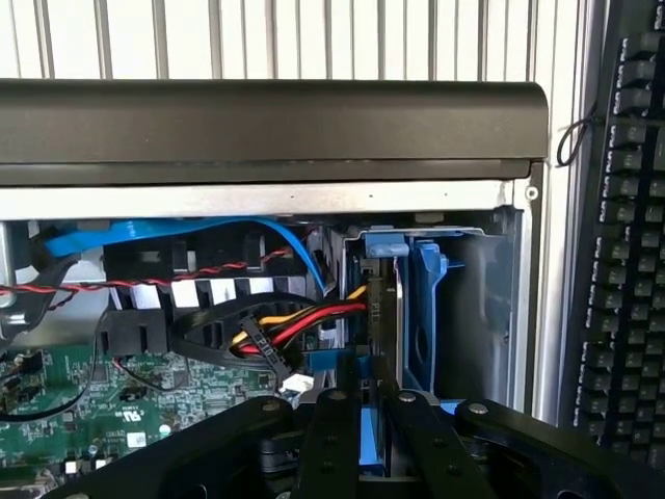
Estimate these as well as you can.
Operator: How far from the camera would you say point (110, 240) is, in inches?
Robot: 6.0 in
Operator: Is point (587, 392) nearer the camera than point (161, 305), or is it the reverse?
Robot: point (161, 305)
Operator: Point (528, 396) is how far from the camera, in inches?
Robot: 6.6 in
Operator: which is deeper point (434, 437) or point (561, 295)
Robot: point (561, 295)
Operator: From where this photo was taken, how far away is point (663, 253), in inches?
Robot: 12.3 in
Operator: Estimate how far point (528, 396) lies from point (663, 253) in the physical scene. [inches]
Robot: 9.3 in
